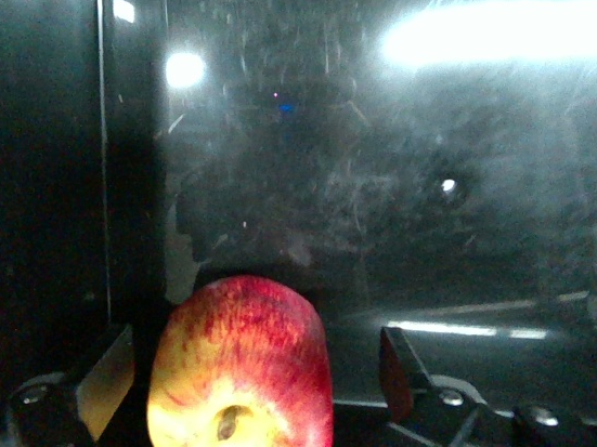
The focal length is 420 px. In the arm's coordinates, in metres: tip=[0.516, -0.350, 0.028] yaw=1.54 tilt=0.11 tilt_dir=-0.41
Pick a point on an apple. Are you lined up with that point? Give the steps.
Apple: at (239, 379)
Spot straight below the gripper: (256, 350)
Gap right in the image ≈ -0.002 m
Gap up in the image ≈ 0.008 m, after correcting for the viewing angle (in raw pixels, the point is below the landing spot)
Image right, in the arm's axes = (cos(yaw), sin(yaw)) = (cos(1.54), sin(1.54)) = (0.031, 1.000)
Image up, in the arm's axes = (-sin(yaw), cos(yaw)) = (-1.000, 0.031)
Move = gap right × image right + gap up × image up = -0.002 × (0.031, 1.000) + 0.008 × (-1.000, 0.031) = (-0.008, -0.002) m
Target = tip + move = (0.516, -0.350) + (-0.008, -0.002) = (0.508, -0.352) m
Distance to move = √((-0.008)² + (-0.002)²) = 0.008 m
Lined up (within 0.02 m)? 0.008 < 0.02, so yes
